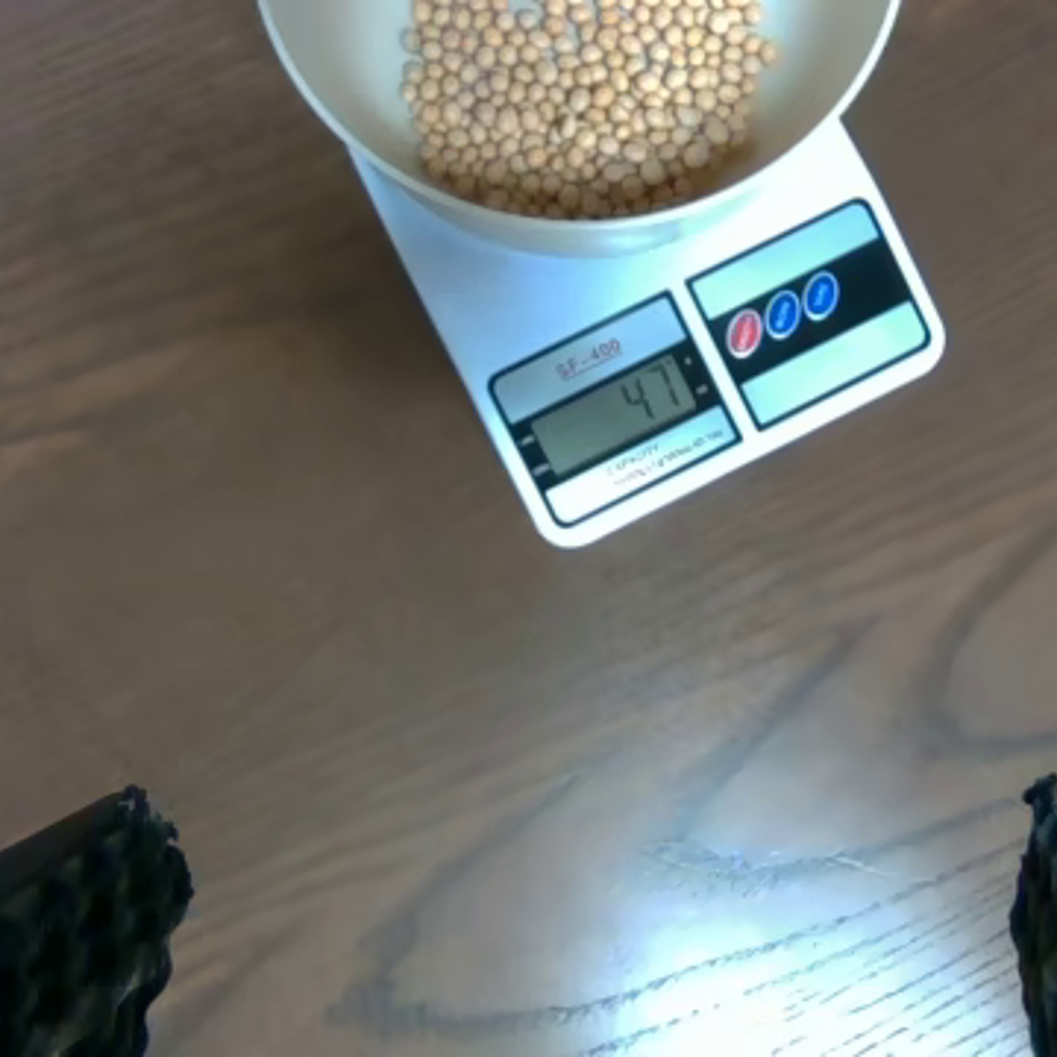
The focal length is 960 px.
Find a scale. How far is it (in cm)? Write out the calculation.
Position in the image: (656, 362)
Opposite edges: (455, 360), (857, 159)
Size in the image = √((857 - 455)² + (360 - 159)²) = 449 px
Real size ≈ 14.9 cm
Distance = focal length × real size / size in the image = 960 × 14.9 / 449 = 31.9 cm
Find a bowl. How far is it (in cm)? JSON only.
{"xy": [350, 63], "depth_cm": 27.4}
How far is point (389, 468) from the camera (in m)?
0.327
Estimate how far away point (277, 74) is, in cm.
34.0
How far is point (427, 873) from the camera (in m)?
0.314
